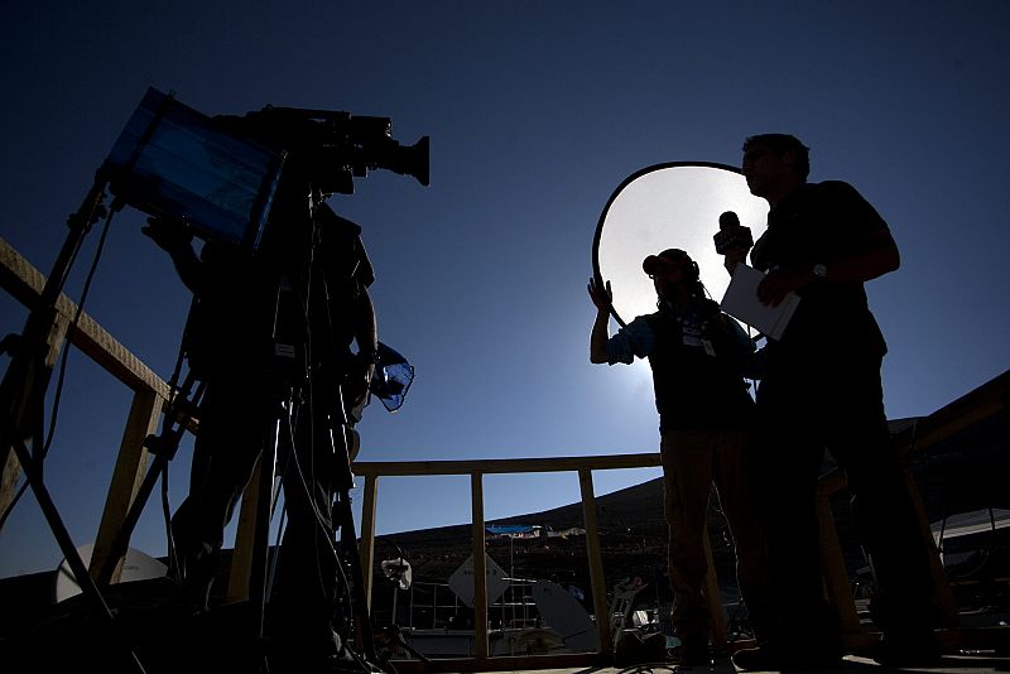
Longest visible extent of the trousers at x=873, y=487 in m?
1.02

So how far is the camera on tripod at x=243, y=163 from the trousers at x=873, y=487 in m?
2.36

